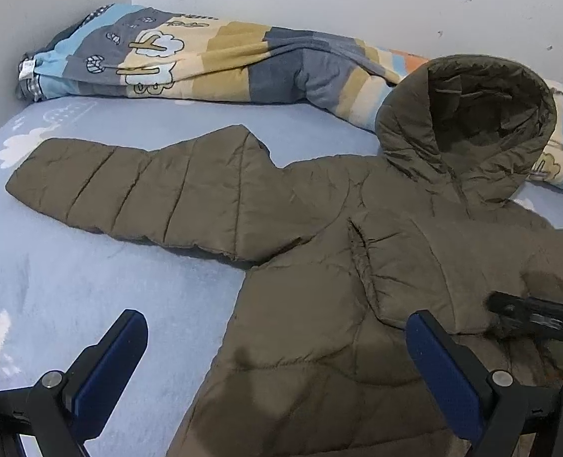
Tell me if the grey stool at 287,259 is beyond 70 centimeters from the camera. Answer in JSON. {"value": null}
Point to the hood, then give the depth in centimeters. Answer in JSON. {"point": [469, 124], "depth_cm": 43.1}
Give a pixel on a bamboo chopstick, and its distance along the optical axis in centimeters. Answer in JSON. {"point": null, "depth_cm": null}
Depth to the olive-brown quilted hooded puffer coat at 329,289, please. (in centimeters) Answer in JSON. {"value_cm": 25.1}
